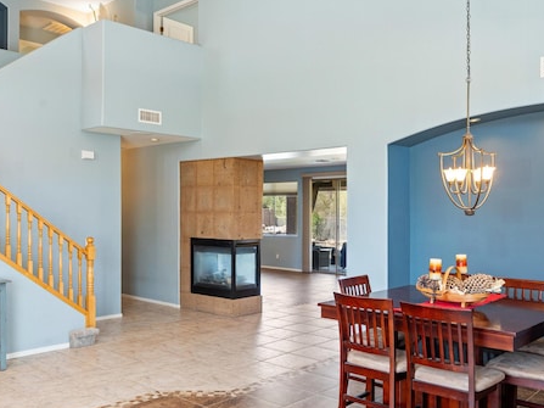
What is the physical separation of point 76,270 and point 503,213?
17.9 feet

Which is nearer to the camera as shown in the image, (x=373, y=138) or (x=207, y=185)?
(x=373, y=138)

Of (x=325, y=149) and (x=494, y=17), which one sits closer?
(x=494, y=17)

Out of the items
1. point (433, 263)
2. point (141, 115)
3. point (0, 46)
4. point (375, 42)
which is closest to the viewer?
point (433, 263)

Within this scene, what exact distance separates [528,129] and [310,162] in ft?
20.7

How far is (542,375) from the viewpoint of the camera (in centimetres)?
320

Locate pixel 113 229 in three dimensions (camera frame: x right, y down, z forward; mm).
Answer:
(-2334, 377, 7621)

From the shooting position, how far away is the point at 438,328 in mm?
3014

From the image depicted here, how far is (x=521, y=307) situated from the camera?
3.81 meters

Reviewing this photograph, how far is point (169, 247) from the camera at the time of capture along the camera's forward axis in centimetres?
839

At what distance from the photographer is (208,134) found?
25.9ft

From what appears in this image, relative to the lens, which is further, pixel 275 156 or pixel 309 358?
pixel 275 156

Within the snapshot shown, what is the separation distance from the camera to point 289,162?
11.8 meters

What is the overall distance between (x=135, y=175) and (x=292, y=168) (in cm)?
514

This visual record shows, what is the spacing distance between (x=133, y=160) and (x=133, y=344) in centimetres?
400

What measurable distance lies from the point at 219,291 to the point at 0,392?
147 inches

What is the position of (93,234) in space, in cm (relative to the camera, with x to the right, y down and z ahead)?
(-256, 43, 737)

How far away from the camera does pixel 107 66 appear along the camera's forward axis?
22.4 feet

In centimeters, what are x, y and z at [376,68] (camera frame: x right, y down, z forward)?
(119, -154, 601)

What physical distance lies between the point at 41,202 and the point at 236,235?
2.70 meters

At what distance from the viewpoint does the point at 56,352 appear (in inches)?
219

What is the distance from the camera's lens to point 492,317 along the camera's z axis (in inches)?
135

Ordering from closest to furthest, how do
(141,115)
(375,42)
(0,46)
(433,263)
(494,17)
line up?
(433,263) → (494,17) → (375,42) → (141,115) → (0,46)
